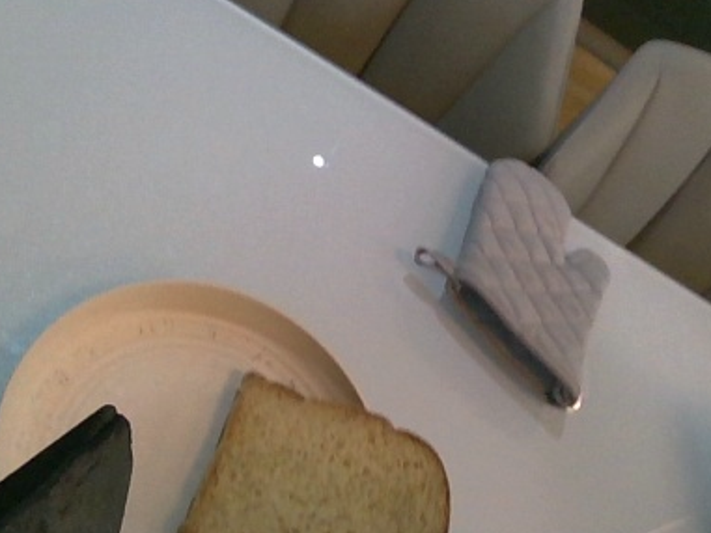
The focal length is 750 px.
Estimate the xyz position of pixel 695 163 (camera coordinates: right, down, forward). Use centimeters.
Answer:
(41.3, -12.6, 90.1)

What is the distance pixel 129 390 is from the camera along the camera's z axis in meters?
0.425

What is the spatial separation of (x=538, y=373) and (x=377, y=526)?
0.251 metres

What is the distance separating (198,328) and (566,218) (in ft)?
1.408

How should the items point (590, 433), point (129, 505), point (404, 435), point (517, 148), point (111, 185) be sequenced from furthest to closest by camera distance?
point (517, 148)
point (590, 433)
point (111, 185)
point (404, 435)
point (129, 505)

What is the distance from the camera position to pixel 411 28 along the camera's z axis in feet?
2.886

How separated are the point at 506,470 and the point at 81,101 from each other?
0.418 meters

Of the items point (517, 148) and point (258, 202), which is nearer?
point (258, 202)

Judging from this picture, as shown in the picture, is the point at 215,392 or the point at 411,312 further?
the point at 411,312

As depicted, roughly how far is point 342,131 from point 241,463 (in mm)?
390

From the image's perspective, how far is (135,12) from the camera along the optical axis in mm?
665

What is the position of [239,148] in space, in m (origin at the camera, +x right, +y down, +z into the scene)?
(-0.095, -0.098, 0.619)

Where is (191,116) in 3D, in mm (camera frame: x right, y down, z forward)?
(-135, -123, 615)

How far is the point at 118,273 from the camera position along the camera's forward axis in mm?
479

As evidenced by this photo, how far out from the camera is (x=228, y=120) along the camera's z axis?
0.635 metres

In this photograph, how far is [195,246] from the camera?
525 millimetres

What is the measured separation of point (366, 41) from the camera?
2.933 ft

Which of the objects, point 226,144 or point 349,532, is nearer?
point 349,532

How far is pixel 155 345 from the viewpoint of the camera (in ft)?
1.471

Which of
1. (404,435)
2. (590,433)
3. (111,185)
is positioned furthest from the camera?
(590,433)

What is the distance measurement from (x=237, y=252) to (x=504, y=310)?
215 millimetres

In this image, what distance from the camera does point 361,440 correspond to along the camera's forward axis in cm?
43.2

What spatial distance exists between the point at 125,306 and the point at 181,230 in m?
0.101
